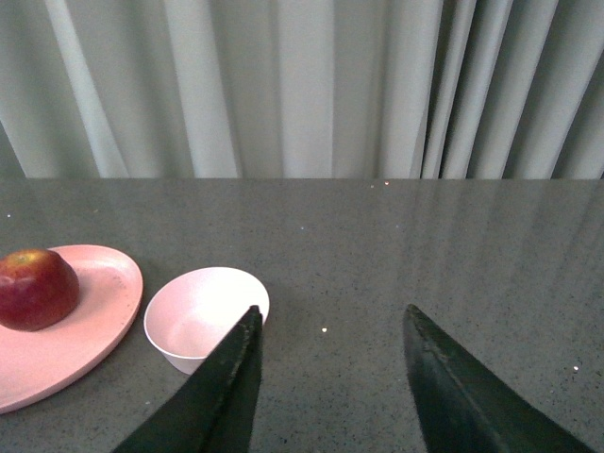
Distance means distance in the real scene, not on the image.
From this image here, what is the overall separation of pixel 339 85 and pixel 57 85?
1.642 ft

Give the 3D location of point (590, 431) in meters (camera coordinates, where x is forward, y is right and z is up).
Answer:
(0.311, 0.240, -0.167)

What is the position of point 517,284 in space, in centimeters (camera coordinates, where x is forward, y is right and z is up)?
(46.8, 27.0, -6.7)

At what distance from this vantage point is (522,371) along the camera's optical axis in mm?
360

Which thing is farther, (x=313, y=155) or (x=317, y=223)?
(x=313, y=155)

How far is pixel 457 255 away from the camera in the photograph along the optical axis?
1.705 feet

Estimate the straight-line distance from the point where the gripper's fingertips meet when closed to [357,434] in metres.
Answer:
0.260

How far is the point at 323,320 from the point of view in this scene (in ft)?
1.371

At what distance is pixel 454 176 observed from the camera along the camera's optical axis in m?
0.708

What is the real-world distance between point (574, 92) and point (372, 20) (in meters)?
0.345

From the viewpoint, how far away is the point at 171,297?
0.403m

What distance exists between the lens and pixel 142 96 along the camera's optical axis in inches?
26.04

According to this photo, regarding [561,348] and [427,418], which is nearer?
[427,418]

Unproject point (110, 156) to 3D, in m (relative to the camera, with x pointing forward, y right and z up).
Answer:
(0.709, -0.364, 0.142)

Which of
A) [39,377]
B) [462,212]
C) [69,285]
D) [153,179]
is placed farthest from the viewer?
[153,179]

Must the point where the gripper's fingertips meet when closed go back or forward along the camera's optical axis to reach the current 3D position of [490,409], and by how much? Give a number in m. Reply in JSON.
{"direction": "back", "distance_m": 0.036}

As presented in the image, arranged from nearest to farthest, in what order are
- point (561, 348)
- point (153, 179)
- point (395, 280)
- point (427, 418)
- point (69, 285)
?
point (427, 418) < point (561, 348) < point (69, 285) < point (395, 280) < point (153, 179)

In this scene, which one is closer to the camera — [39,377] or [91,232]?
[39,377]

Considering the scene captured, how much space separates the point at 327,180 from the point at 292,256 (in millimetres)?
257

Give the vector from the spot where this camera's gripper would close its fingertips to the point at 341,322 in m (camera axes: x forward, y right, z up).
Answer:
(0.316, 0.035, -0.079)

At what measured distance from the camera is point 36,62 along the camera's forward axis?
2.118 ft

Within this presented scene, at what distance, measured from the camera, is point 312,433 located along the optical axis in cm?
31.2

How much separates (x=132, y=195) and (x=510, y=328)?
24.32 inches

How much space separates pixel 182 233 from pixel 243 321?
0.506 meters

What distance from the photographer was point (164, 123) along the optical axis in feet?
2.321

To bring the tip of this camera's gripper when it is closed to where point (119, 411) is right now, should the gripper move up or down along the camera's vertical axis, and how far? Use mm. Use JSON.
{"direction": "down", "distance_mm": 137}

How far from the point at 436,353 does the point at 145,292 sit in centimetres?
44.1
